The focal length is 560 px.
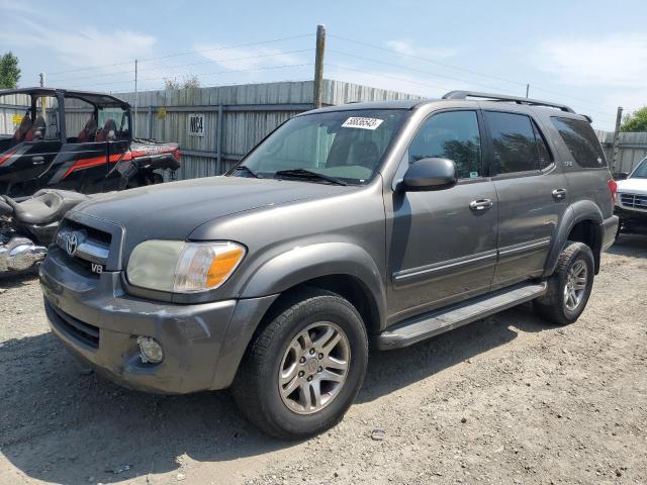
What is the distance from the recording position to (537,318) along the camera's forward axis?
5391mm

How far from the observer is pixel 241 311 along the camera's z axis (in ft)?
8.80

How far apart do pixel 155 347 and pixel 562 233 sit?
12.0ft

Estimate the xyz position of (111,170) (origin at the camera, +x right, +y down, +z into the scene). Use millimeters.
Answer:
(-3230, -1102, 8555)

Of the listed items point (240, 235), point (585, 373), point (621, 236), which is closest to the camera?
point (240, 235)

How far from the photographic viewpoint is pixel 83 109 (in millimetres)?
8953

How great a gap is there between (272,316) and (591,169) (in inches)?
153

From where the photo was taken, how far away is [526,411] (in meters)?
3.54

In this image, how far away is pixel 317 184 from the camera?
3.46 meters

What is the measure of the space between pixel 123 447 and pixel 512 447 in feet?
6.91

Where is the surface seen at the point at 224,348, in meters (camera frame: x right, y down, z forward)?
(-0.47, 0.50, 2.67)

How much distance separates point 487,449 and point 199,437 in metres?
1.59

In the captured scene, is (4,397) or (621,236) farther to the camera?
(621,236)

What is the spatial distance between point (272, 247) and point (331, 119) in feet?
5.40

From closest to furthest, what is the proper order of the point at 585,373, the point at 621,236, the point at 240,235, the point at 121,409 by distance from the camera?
the point at 240,235
the point at 121,409
the point at 585,373
the point at 621,236

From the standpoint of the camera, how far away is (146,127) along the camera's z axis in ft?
45.3

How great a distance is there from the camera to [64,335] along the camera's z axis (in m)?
3.06

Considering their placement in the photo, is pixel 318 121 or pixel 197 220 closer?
pixel 197 220

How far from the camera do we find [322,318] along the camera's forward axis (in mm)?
3021

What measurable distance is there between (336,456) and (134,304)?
131 centimetres

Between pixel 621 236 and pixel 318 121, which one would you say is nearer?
pixel 318 121

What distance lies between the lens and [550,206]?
467 cm

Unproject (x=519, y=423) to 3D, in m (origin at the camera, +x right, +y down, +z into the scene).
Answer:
(1.18, 1.09, 3.38)
